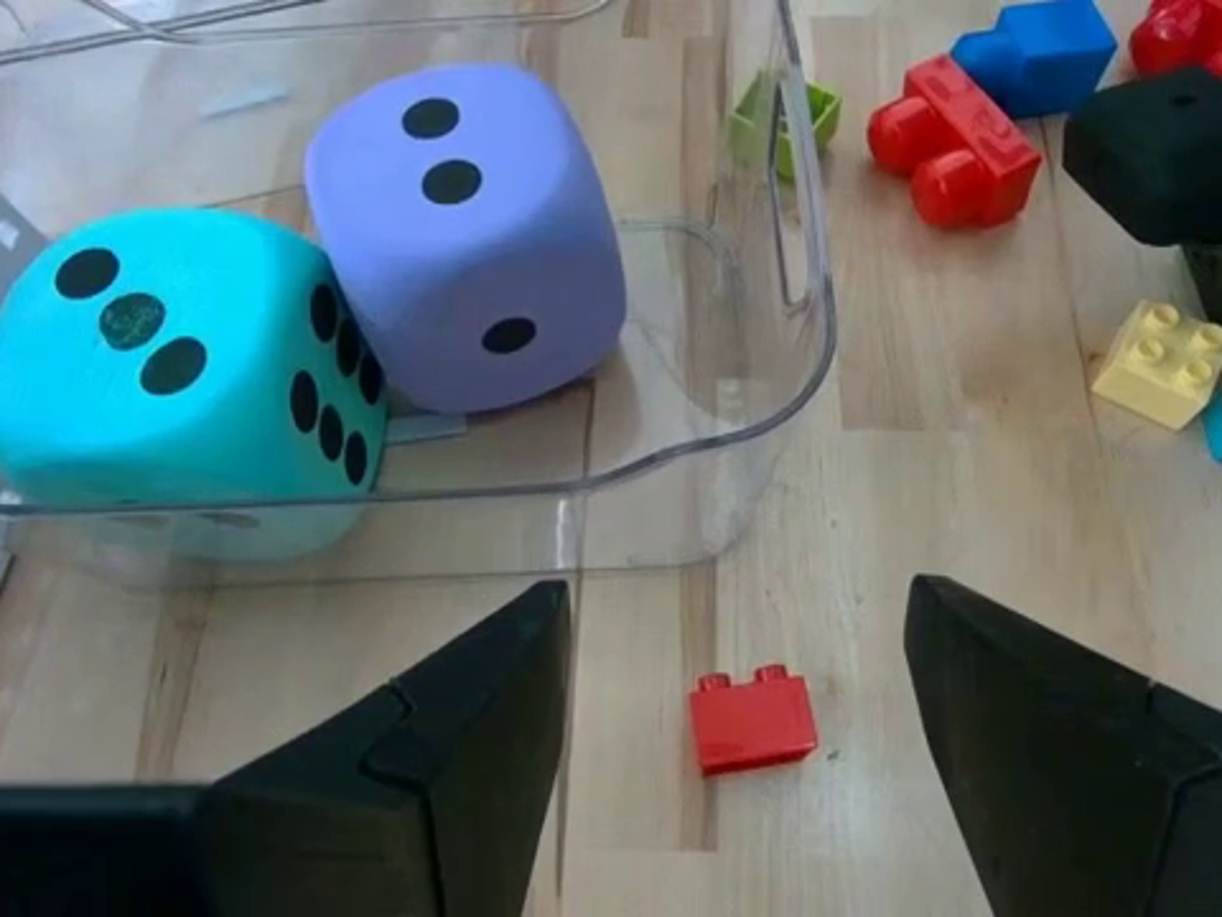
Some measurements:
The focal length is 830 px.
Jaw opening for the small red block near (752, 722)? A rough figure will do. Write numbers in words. three centimetres
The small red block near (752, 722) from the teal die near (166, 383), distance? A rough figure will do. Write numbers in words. seventeen centimetres
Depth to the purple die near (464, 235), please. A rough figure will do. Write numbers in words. twenty-two centimetres
